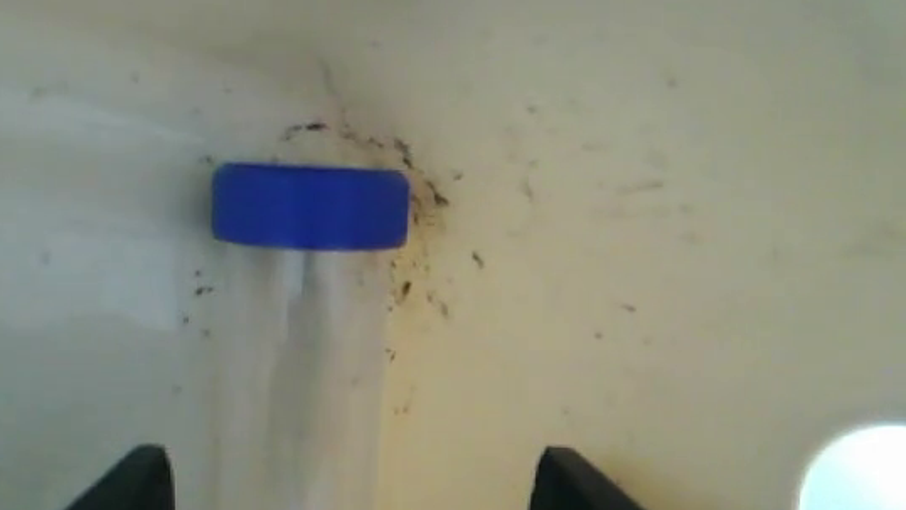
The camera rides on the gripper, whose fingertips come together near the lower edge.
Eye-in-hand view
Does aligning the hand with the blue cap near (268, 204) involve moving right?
nope
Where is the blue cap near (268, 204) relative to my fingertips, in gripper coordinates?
left by 13 mm, up by 42 mm and forward by 14 mm
